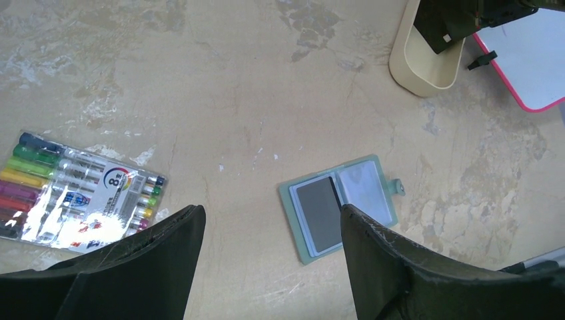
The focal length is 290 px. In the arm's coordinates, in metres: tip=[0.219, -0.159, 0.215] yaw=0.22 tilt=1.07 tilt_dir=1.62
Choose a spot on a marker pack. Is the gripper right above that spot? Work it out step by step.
Marker pack: at (79, 198)
Spot straight below the gripper: (227, 218)
Gap right in the picture ≈ -0.150 m
Gap up in the picture ≈ 0.018 m
Picture right, in the arm's axes = (cos(yaw), sin(yaw)) = (cos(0.22), sin(0.22)) = (0.976, 0.218)
Picture up, in the arm's axes = (-sin(yaw), cos(yaw)) = (-0.218, 0.976)
Move = gap right × picture right + gap up × picture up = -0.150 × (0.976, 0.218) + 0.018 × (-0.218, 0.976) = (-0.150, -0.015) m
Goal = tip + move = (0.219, -0.159) + (-0.150, -0.015) = (0.069, -0.174) m
Length of the move = √((-0.150)² + (-0.015)²) = 0.151 m
Lined up (within 0.02 m)? 0.151 ≥ 0.02, so no
